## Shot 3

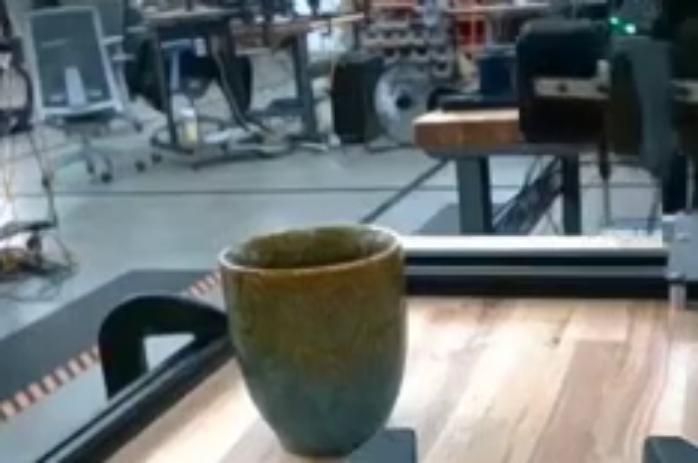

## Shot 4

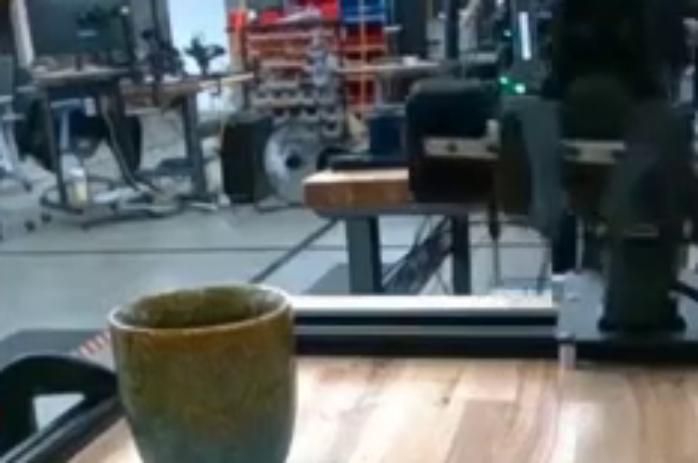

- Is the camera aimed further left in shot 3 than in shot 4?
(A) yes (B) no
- (A)
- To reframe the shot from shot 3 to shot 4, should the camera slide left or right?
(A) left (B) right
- (B)
